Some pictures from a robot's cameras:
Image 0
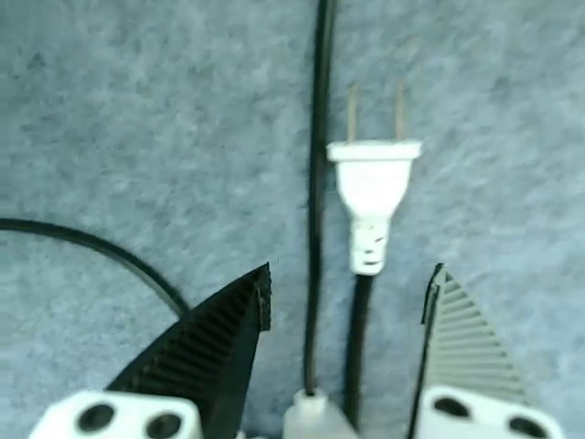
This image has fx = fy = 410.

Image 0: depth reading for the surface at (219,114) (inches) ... 4.8
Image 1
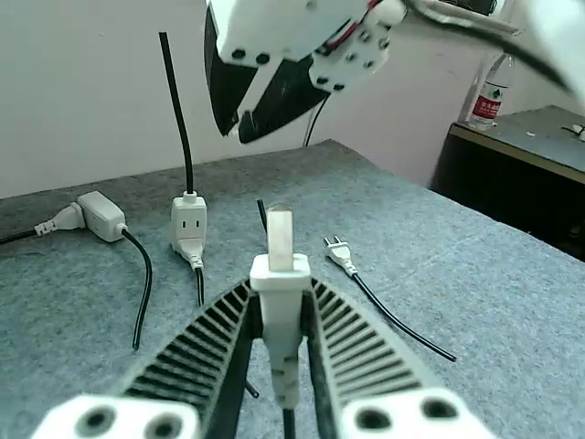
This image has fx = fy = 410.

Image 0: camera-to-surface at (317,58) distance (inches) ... 4.4
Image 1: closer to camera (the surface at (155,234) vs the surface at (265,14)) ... surface at (265,14)
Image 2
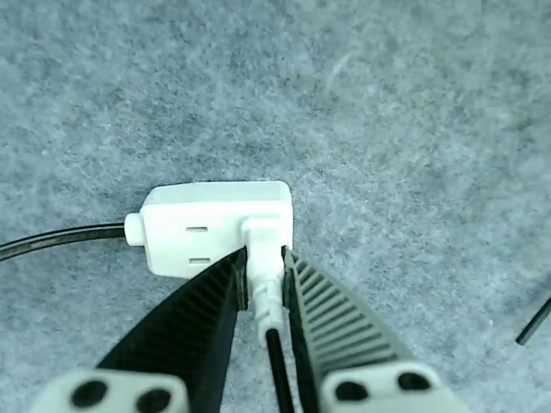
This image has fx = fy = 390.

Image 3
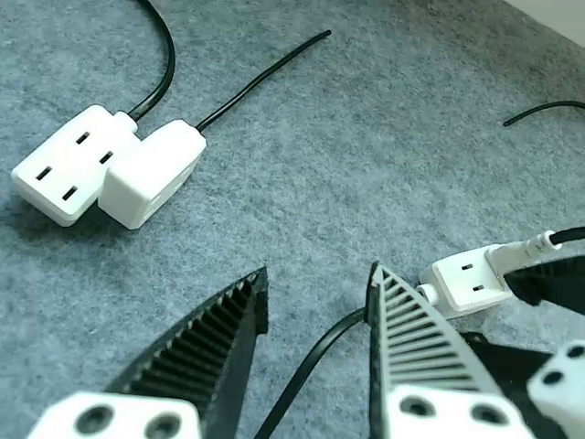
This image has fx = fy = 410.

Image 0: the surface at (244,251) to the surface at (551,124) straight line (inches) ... 3.7
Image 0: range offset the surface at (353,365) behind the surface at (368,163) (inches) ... 1.2
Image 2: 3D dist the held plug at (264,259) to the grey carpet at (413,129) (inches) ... 2.5
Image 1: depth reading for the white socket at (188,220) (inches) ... 14.4
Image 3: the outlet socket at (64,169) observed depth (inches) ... 6.6
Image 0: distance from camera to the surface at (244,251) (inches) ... 5.2
